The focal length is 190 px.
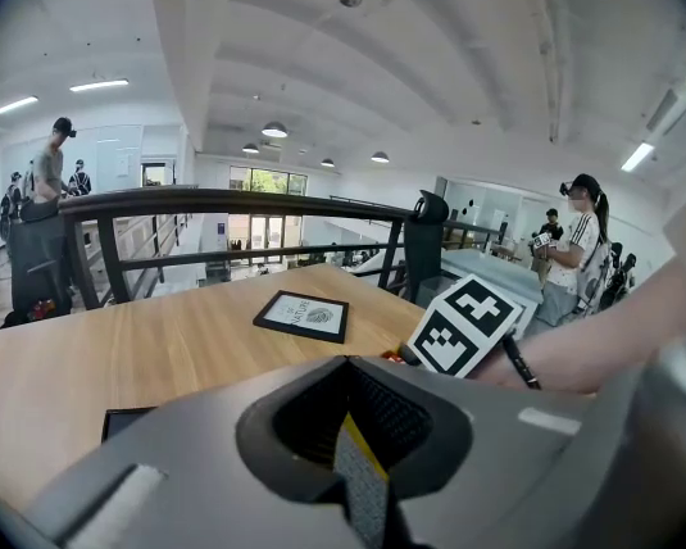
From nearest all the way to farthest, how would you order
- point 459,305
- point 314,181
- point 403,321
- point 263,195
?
point 459,305, point 403,321, point 263,195, point 314,181

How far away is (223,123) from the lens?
4.80 m

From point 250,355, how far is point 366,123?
22.940ft

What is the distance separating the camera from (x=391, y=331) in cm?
46.7

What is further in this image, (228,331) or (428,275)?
(428,275)

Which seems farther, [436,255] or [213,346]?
[436,255]

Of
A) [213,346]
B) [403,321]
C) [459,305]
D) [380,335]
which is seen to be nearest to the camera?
[459,305]

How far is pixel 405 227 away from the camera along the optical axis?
922 mm

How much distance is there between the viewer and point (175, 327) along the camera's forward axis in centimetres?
34.0

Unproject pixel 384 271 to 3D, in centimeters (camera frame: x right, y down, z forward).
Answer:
(28.6, -2.2, 133.0)

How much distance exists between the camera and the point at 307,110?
4511 millimetres

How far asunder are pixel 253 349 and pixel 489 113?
5976mm

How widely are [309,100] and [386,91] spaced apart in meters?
2.02

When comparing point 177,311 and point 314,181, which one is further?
point 314,181

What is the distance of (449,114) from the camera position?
3726mm

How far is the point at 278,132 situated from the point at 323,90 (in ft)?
5.82

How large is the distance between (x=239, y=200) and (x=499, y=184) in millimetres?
6127

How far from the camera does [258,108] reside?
4.19m

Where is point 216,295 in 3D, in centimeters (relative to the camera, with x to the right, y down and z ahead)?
(-34.7, 6.0, 48.1)

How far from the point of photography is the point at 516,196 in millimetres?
4344

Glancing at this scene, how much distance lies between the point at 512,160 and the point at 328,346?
6282 millimetres

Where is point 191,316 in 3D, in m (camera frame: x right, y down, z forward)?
(-0.353, 0.100, 0.387)

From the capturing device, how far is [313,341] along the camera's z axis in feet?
1.31
